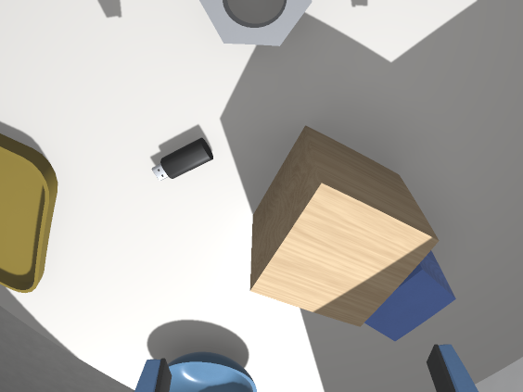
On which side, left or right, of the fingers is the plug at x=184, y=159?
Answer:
left
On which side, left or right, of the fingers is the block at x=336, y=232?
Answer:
right
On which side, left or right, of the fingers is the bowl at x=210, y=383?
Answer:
left
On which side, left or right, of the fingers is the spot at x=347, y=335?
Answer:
right
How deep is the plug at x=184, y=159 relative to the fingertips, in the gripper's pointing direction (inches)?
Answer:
approximately 3.7 inches
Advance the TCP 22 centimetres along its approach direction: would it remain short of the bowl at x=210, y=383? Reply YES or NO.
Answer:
NO
